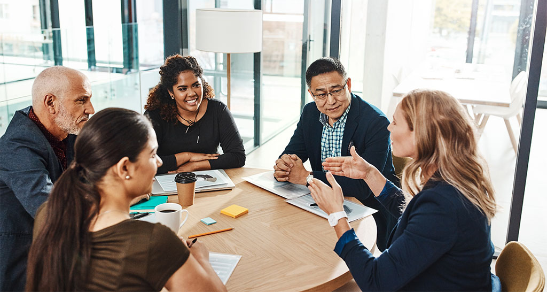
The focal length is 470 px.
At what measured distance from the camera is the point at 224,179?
2285 mm

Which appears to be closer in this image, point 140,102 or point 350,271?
point 350,271

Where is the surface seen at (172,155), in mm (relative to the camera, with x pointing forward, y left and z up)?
(2488, 535, -52)

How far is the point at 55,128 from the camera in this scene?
6.08 feet

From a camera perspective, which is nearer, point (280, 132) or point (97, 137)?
point (97, 137)

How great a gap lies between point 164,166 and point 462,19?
2177 millimetres

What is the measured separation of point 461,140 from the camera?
145cm

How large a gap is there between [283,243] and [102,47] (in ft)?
7.25

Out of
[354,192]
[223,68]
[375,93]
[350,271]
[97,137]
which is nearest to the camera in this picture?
[97,137]

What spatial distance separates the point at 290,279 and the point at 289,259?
13 cm

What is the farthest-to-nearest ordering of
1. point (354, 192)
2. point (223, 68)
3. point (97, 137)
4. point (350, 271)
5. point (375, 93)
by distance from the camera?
point (223, 68), point (375, 93), point (354, 192), point (350, 271), point (97, 137)

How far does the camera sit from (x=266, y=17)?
487 cm

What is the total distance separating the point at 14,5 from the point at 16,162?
1227mm

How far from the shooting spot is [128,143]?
1.15 meters

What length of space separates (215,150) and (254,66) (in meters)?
2.26

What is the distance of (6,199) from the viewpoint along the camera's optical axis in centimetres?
169

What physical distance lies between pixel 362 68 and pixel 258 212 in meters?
2.15

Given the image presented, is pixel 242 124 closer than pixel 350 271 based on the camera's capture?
No

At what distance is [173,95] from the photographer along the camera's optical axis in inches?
110

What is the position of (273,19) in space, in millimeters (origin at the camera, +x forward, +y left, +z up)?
(4898, 3, 1321)

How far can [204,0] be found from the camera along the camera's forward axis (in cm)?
430

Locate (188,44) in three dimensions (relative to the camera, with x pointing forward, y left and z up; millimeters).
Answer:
(4156, 756, 903)

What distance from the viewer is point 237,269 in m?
1.49
